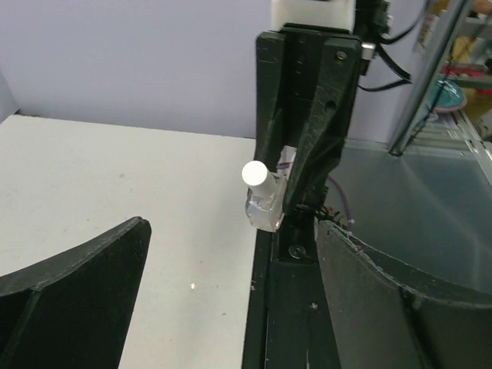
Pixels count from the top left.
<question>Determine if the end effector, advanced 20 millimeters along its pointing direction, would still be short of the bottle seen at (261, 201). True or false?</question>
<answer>true</answer>
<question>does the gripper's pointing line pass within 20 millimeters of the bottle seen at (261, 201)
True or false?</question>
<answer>false</answer>
